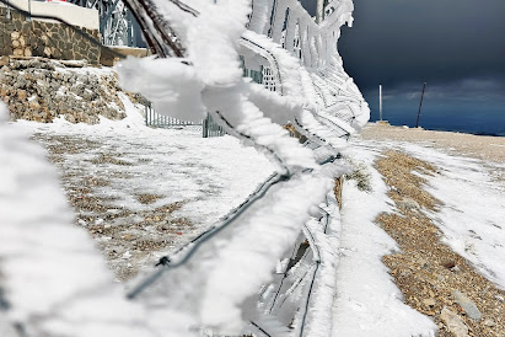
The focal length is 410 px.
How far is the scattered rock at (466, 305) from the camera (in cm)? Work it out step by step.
Opposite edges: (453, 290), (480, 320)
Actual size: about 33.6 cm
Apparent size = sqrt((480 - 453)^2 + (320 - 290)^2) = 40 px
Depth = focal length * actual size / apparent size = 410 * 33.6 / 40 = 344.4 cm
